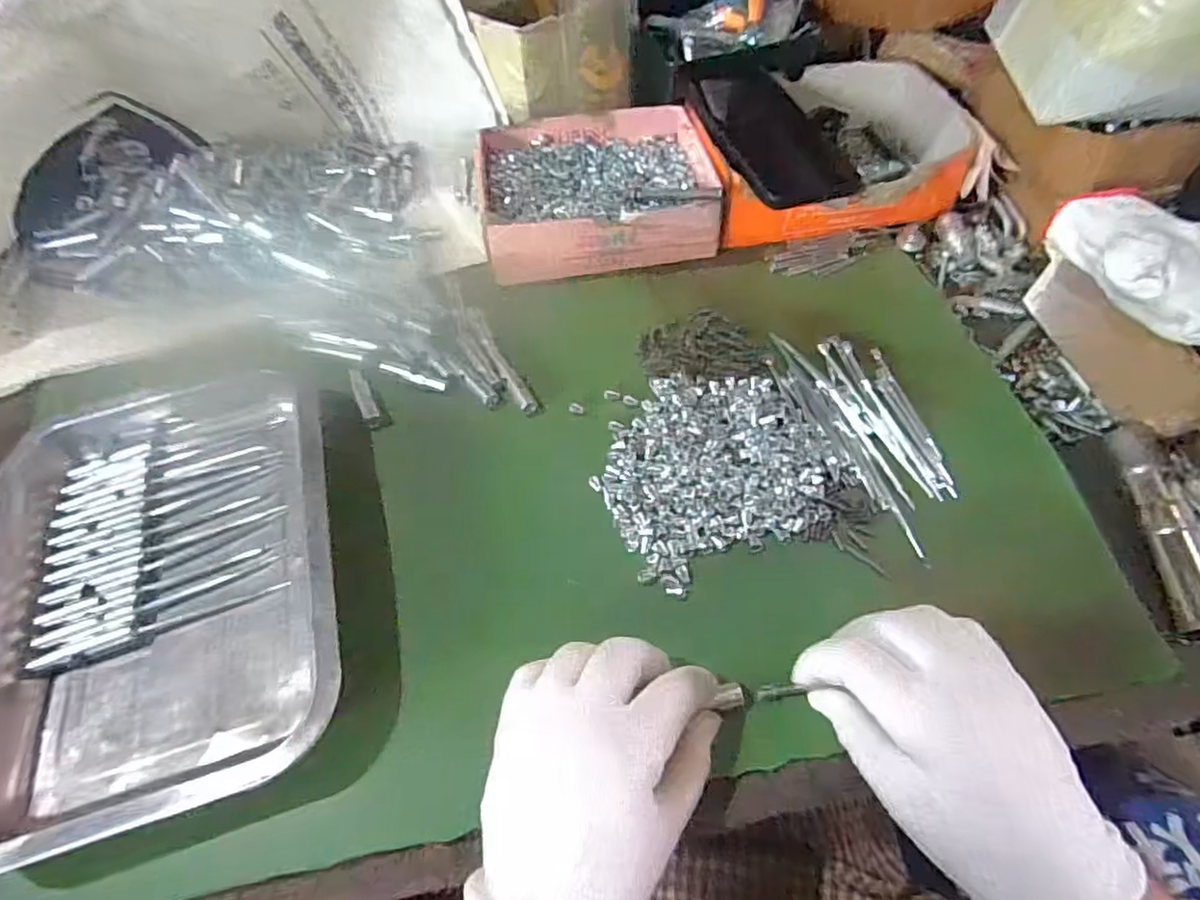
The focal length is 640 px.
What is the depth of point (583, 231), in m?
0.478
